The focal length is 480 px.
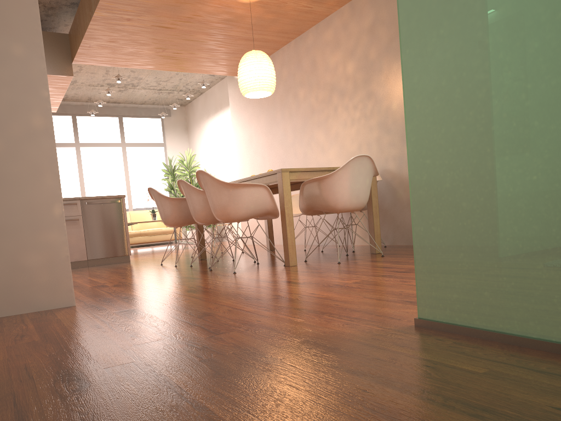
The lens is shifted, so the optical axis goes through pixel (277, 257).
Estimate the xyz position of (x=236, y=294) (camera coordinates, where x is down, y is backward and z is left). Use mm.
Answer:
(211, -2746, 231)

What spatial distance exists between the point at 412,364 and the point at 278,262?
3248 mm

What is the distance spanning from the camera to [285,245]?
4041mm

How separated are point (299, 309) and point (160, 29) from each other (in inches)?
196

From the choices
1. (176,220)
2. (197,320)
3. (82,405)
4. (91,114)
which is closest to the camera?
(82,405)

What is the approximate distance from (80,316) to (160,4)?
13.3 ft

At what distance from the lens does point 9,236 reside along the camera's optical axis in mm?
2690

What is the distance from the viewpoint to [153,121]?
11723 mm

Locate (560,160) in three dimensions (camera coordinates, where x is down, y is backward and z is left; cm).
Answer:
(-24, -119, -70)

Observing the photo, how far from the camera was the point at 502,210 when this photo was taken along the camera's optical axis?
4.40 feet

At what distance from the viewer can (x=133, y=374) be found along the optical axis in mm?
1393

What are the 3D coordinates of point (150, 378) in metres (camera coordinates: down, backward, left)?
(0.33, -1.34, 0.35)

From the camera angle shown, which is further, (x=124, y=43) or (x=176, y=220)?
(x=124, y=43)

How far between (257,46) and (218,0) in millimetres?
1535

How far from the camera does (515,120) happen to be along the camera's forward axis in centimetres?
128

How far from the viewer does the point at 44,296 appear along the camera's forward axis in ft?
9.14

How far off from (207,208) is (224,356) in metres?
3.19

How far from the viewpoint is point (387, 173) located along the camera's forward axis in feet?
17.5

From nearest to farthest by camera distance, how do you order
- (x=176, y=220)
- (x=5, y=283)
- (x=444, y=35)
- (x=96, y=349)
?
(x=444, y=35), (x=96, y=349), (x=5, y=283), (x=176, y=220)

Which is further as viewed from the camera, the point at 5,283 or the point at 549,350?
the point at 5,283

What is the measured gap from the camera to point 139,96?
10827 millimetres

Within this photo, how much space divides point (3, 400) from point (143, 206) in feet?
35.4

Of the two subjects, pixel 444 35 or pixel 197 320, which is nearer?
pixel 444 35
